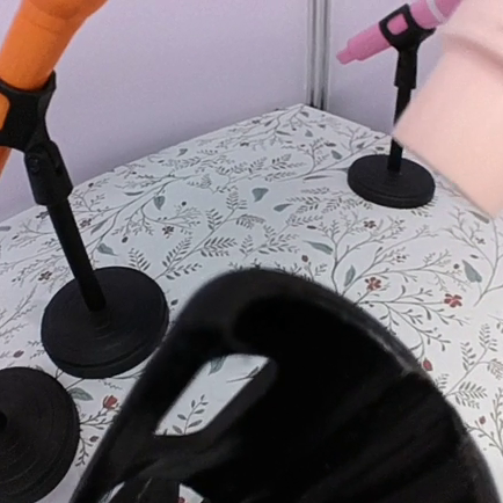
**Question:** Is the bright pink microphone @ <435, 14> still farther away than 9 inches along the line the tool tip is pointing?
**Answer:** yes

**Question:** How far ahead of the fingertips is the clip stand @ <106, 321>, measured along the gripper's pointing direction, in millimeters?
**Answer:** 183 millimeters

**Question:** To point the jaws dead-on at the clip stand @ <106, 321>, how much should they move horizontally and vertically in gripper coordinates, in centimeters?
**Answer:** left: 12.4 centimeters / down: 7.5 centimeters

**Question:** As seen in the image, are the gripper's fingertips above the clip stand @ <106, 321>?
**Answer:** no

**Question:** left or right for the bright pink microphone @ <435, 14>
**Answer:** right

